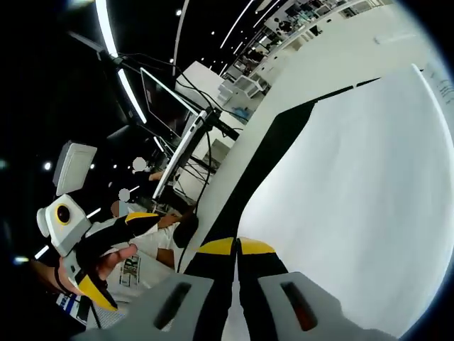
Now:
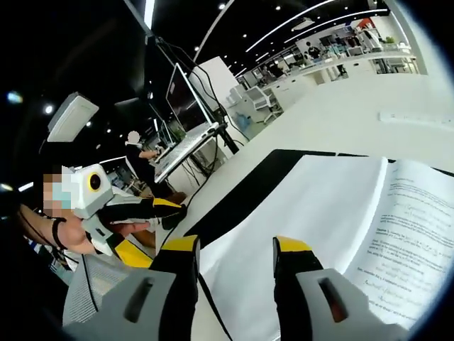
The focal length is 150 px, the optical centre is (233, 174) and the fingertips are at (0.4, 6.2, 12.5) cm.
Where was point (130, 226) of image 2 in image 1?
[114, 255]
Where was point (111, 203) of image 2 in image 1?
[89, 233]
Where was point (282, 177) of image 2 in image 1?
[298, 131]
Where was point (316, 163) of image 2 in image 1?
[332, 104]
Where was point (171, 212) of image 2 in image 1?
[148, 224]
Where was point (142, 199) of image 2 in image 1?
[116, 220]
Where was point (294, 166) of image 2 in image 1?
[310, 116]
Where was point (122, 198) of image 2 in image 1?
[99, 225]
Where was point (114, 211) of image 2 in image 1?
[92, 241]
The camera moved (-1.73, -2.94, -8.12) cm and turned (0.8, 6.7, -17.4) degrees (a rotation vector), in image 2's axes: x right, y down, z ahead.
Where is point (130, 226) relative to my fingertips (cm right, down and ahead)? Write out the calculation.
In image 1: (114, 255)
Lens distortion: too large to triangulate
Estimated depth ≈ 19.6 cm
Right of the camera ≈ -17.2 cm
Down from the camera ≈ 8.7 cm
From the fingertips = (right, down, depth) - fingertips = (-17.2, 8.7, 19.6) - (0.4, 6.2, 12.5) = (-17.6, 2.5, 7.1) cm
Between the fingers? no
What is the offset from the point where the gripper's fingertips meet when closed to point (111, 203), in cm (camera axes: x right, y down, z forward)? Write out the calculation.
In image 1: (89, 233)
Lens distortion: too large to triangulate
Estimated depth ≈ 17.4 cm
Right of the camera ≈ -19.1 cm
Down from the camera ≈ 4.6 cm
From the fingertips = (right, down, depth) - fingertips = (-19.1, 4.6, 17.4) - (0.4, 6.2, 12.5) = (-19.5, -1.6, 4.9) cm
Between the fingers? no
